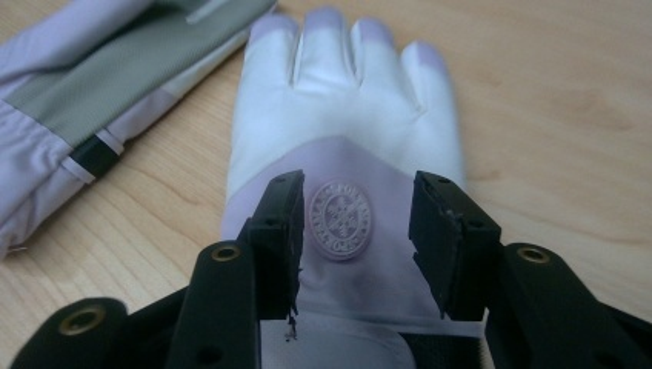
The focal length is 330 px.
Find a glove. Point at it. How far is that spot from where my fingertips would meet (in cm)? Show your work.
Where the fingertips would meet: pixel (351, 209), depth ≈ 11.2 cm
Glove: pixel (105, 65), depth ≈ 18.0 cm
Forward = object depth - fingertip depth = 18.0 - 11.2 = 6.8 cm
Right of the fingertips ≈ -12.8 cm
Down from the fingertips ≈ -7.4 cm
Straight-line distance = √(forward² + right² + down²) = √(6.8² + (-12.8)² + (-7.4)²) = 16.3 cm
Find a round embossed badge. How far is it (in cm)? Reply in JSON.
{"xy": [340, 209], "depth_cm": 14.0}
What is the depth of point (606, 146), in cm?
16.9
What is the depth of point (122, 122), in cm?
17.4
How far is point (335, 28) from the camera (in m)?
0.20
